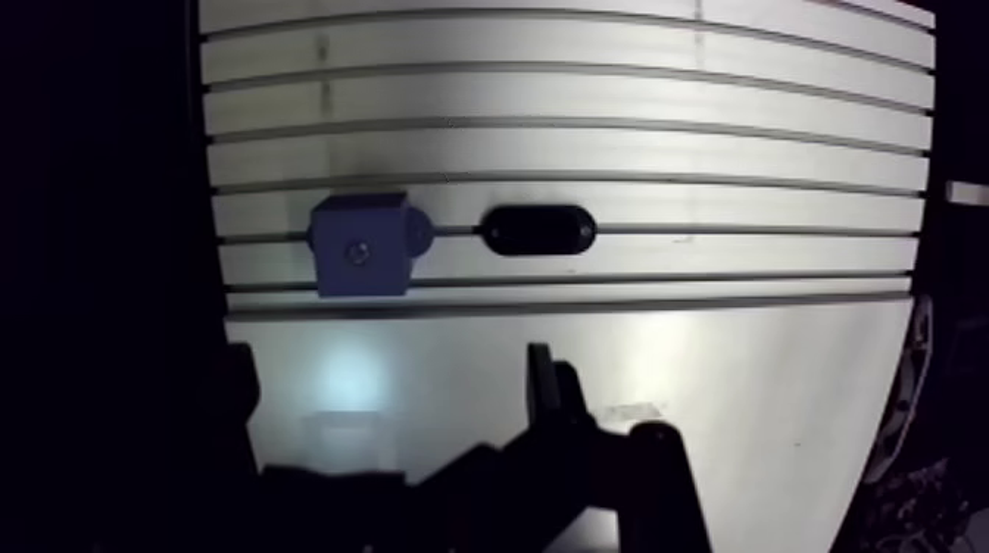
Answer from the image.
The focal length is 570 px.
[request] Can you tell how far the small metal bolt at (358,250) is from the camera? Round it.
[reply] 45 centimeters.
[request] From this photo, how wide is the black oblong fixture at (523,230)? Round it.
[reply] 4 centimeters.
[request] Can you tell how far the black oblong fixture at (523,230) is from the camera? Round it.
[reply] 51 centimeters.
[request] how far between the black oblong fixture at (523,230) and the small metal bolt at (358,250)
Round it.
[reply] 15 centimeters.
